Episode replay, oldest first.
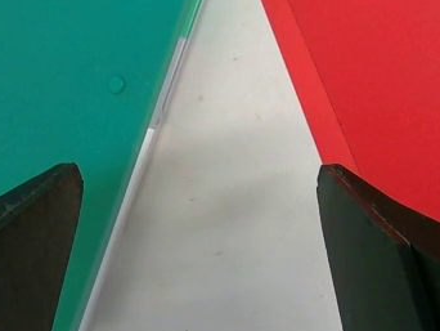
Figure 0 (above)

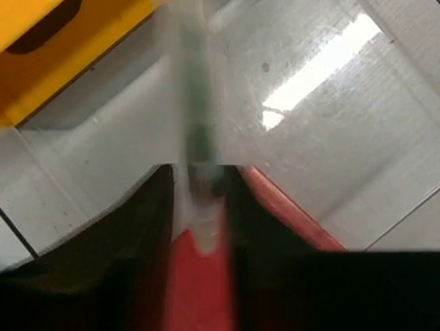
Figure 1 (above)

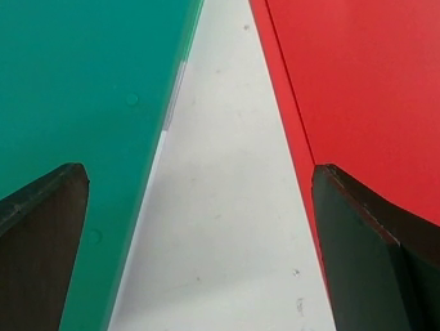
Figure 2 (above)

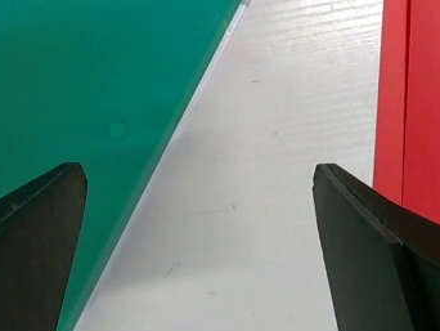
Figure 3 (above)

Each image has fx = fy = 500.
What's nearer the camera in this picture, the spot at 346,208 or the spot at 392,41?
The spot at 346,208.
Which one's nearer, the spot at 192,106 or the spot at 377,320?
The spot at 377,320.
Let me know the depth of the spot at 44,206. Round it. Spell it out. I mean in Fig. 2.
Five inches.
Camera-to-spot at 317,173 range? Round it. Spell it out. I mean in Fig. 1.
Twelve inches.
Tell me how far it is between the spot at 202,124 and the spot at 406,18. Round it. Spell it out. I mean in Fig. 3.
Four inches.
